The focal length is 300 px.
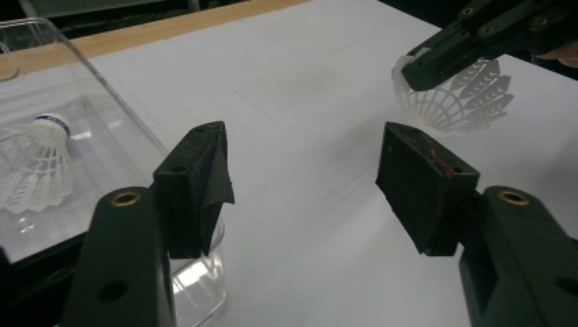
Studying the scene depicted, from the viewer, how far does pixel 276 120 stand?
298mm

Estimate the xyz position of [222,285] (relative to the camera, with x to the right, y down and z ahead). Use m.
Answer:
(-0.041, 0.075, 0.183)

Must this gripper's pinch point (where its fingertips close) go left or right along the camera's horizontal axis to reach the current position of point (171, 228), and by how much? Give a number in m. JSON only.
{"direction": "left", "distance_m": 0.036}

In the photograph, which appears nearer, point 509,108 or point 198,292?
point 198,292

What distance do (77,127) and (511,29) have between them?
326 mm

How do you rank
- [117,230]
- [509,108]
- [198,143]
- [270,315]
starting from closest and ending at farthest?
[117,230]
[198,143]
[270,315]
[509,108]

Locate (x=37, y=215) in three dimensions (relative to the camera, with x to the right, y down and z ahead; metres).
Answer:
(-0.173, 0.036, 0.201)

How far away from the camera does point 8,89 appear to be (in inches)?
11.36

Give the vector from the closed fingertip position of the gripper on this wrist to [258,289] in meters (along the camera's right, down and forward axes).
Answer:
(-0.024, 0.083, 0.076)

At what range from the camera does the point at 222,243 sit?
7.96 inches

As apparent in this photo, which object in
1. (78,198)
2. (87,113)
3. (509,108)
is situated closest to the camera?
(78,198)

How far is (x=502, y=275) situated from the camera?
0.191 ft

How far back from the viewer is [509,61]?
0.448m

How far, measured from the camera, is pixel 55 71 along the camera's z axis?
315 millimetres

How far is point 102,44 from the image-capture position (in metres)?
0.390

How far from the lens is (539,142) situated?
320 millimetres

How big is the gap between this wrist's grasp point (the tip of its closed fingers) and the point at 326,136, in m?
0.185

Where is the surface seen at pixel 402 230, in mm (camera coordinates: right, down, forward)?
(86, 51, 225)

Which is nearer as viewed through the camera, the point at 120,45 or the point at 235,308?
the point at 235,308

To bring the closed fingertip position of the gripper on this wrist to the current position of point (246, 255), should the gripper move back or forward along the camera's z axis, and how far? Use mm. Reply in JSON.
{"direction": "forward", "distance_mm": 90}

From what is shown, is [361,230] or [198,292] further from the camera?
[361,230]

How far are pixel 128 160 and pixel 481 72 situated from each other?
10.39 inches

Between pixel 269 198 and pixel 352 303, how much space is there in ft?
0.311

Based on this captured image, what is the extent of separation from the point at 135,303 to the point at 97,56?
39.1 centimetres

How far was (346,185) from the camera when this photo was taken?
9.82 inches

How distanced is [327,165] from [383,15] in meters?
0.396

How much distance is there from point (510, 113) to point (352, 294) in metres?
0.313
